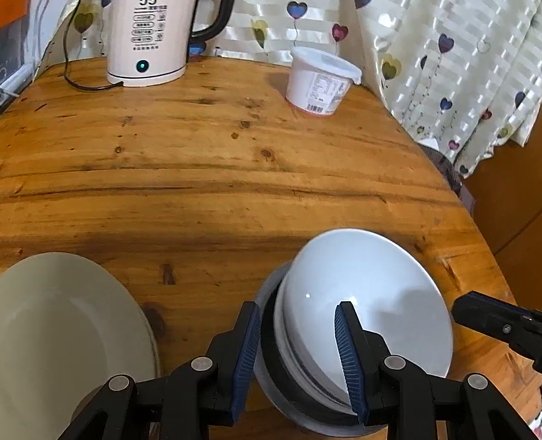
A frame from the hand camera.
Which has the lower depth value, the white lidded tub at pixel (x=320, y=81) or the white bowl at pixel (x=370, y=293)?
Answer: The white bowl
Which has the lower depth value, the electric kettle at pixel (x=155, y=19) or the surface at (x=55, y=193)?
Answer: The surface at (x=55, y=193)
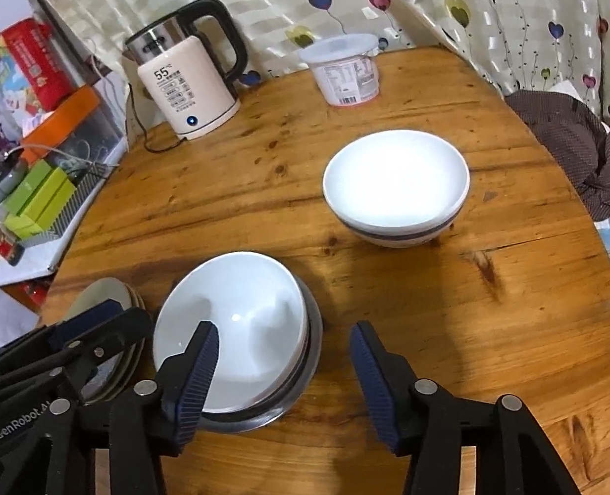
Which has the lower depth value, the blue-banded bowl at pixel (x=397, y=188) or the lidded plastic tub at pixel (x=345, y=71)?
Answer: The blue-banded bowl
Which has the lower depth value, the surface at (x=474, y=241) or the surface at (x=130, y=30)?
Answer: The surface at (x=474, y=241)
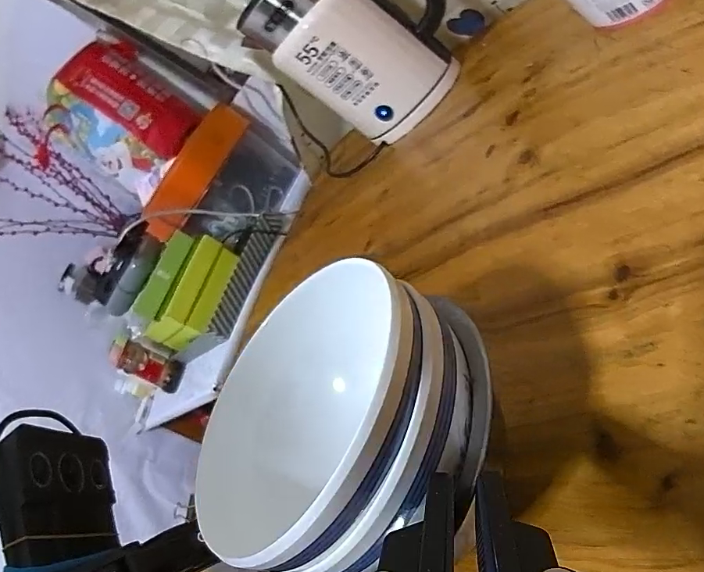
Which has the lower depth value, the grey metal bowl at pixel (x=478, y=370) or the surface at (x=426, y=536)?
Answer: The surface at (x=426, y=536)
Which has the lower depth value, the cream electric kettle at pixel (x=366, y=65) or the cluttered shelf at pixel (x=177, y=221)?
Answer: The cream electric kettle
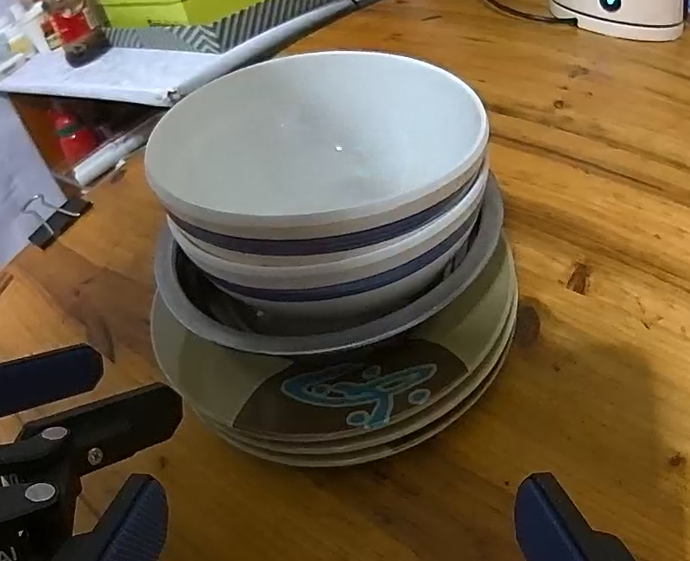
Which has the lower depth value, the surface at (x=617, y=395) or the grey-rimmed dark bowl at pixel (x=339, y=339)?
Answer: The grey-rimmed dark bowl at pixel (x=339, y=339)
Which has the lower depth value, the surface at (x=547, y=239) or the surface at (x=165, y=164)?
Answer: The surface at (x=165, y=164)
